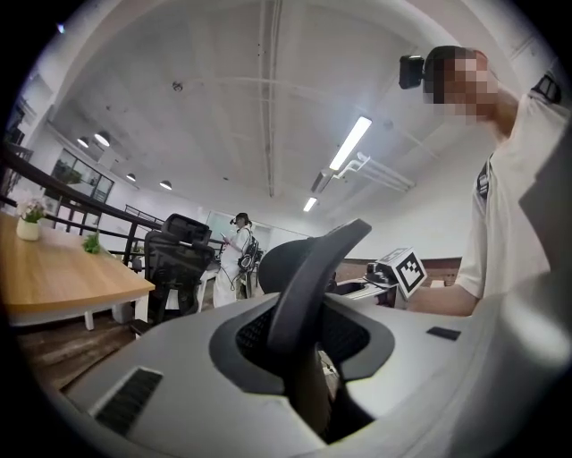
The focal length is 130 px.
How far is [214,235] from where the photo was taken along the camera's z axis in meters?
4.86

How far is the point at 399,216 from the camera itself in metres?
2.19

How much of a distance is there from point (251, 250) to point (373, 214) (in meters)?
2.92

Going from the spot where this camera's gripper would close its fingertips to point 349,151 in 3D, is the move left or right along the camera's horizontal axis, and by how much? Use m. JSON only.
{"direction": "right", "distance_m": 0.835}

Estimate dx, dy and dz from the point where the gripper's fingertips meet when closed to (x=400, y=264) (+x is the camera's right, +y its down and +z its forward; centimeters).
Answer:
(18.1, 1.4, 8.8)

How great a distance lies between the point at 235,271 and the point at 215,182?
15.965ft

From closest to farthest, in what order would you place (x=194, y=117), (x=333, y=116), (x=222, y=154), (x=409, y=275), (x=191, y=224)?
(x=409, y=275)
(x=191, y=224)
(x=333, y=116)
(x=194, y=117)
(x=222, y=154)

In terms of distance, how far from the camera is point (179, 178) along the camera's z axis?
15.215 ft

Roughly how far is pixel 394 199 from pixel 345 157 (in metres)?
1.44

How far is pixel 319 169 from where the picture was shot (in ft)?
10.66

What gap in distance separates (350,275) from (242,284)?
2.76 metres

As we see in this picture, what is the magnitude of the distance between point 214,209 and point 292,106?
4.50 metres

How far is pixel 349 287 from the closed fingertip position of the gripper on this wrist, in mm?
185

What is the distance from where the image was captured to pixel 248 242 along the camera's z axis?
1697 mm

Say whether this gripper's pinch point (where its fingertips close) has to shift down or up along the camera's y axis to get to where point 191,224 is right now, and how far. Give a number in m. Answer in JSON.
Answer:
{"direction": "up", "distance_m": 0.063}

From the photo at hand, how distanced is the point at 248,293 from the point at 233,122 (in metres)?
3.30

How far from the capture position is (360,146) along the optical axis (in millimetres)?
2084

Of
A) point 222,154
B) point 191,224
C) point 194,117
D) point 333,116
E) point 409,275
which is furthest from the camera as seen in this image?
point 222,154

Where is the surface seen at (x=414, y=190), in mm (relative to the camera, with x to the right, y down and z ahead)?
(2174, -657, 1917)

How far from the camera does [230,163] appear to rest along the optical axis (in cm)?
392.7

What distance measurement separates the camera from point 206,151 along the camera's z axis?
138.01 inches

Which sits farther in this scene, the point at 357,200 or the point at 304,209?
the point at 304,209

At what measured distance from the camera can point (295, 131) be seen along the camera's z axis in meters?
2.31

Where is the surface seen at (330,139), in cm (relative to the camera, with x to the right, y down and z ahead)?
(70.1, -167.1, 230.3)

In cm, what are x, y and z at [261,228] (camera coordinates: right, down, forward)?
(-128.9, 8.6, 526.7)

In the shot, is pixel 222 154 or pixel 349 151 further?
pixel 222 154

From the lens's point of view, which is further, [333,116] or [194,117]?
[194,117]
